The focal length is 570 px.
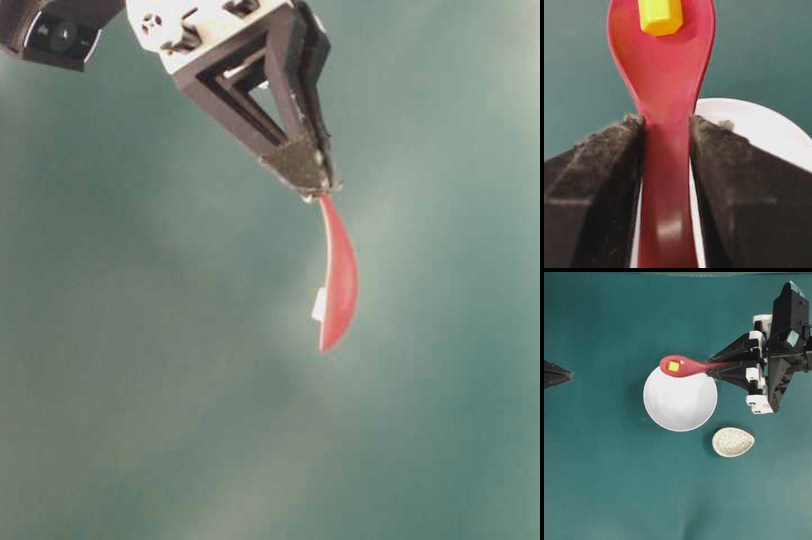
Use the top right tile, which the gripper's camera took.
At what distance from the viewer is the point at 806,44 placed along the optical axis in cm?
45.8

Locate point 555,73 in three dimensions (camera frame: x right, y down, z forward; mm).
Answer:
(-106, -52, 488)

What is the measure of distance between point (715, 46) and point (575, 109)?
0.128 metres

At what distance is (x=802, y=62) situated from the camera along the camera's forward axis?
45.0cm

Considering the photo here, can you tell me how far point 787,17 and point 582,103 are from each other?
186 millimetres

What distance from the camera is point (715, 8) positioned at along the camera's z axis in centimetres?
49.3

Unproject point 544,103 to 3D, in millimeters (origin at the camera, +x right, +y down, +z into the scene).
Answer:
(-112, -26, 475)

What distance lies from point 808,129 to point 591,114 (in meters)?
0.173

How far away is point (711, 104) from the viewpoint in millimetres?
369

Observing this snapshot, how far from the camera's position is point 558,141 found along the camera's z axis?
453mm

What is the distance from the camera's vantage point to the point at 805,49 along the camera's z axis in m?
0.456

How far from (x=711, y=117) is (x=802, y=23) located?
0.481 ft

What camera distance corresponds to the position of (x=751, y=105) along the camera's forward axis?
0.363 metres

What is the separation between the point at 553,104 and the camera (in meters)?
0.472

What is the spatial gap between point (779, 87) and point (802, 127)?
40 millimetres

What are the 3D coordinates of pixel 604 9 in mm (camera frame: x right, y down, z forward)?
(-68, -115, 516)

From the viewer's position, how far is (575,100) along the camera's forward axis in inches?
18.50
